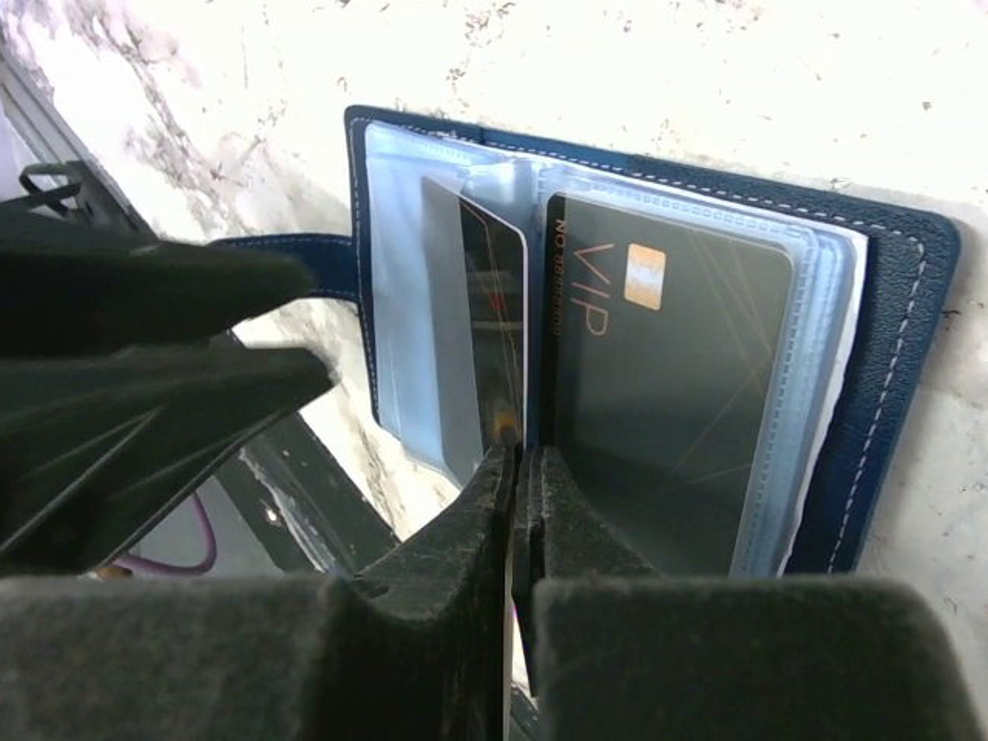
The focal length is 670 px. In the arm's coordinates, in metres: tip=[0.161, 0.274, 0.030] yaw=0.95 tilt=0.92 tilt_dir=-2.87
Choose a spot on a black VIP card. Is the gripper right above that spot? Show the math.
Black VIP card: at (667, 292)
Spot straight below the gripper: (583, 431)
Offset right in the image ≈ 0.031 m
Offset up in the image ≈ 0.042 m
Image right, in the arm's axes = (cos(yaw), sin(yaw)) = (cos(0.95), sin(0.95)) = (0.582, 0.813)
Image up, in the arm's axes = (-sin(yaw), cos(yaw)) = (-0.813, 0.582)
Move = offset right × image right + offset up × image up = 0.031 × (0.582, 0.813) + 0.042 × (-0.813, 0.582) = (-0.016, 0.050) m
New position = tip + move = (0.161, 0.274) + (-0.016, 0.050) = (0.145, 0.324) m
Distance to move = √((-0.016)² + 0.050²) = 0.052 m
Lined up (within 0.02 m)? 0.052 ≥ 0.02, so no
